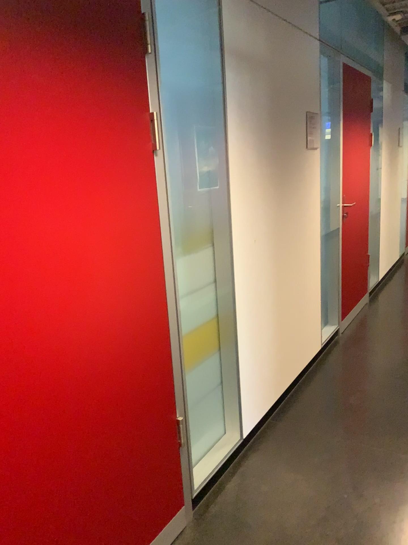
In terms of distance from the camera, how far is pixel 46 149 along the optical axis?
3.85ft

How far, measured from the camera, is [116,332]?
1.45 meters

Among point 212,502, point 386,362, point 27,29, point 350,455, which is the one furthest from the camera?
point 386,362

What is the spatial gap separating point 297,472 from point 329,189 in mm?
1986

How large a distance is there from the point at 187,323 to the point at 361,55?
2963mm

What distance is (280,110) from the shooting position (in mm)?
2453

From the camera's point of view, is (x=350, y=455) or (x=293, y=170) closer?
(x=350, y=455)

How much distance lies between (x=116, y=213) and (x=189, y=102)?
2.38ft

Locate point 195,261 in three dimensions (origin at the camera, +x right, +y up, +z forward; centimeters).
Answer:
(-3, 2, 203)

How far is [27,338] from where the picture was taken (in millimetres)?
1163

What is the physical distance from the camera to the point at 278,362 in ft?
8.77

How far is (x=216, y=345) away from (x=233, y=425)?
43cm

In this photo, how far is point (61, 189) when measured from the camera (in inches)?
48.1

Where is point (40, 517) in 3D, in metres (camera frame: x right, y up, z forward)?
(-0.45, -0.68, 1.24)

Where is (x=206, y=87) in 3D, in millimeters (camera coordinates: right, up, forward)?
(13, 757, 1913)

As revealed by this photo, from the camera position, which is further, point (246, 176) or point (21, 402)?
point (246, 176)

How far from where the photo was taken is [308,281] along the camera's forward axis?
3053 millimetres

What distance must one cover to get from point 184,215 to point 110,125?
2.05 ft

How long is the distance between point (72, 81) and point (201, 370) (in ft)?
4.59

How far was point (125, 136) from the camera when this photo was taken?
1.42m

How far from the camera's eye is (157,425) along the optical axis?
1684 millimetres

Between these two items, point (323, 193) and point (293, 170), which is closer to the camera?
point (293, 170)

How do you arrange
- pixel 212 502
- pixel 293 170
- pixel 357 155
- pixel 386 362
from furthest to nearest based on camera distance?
pixel 357 155, pixel 386 362, pixel 293 170, pixel 212 502
